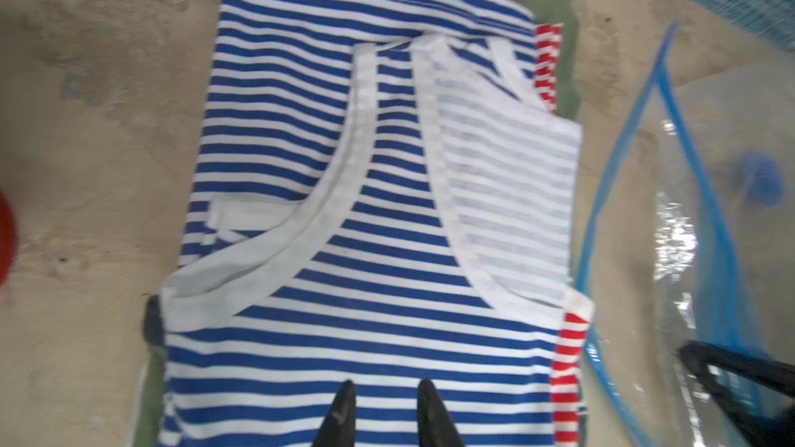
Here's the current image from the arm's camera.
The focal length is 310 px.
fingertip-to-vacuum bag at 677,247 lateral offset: 0.261 m right
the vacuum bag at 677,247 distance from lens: 0.276 m
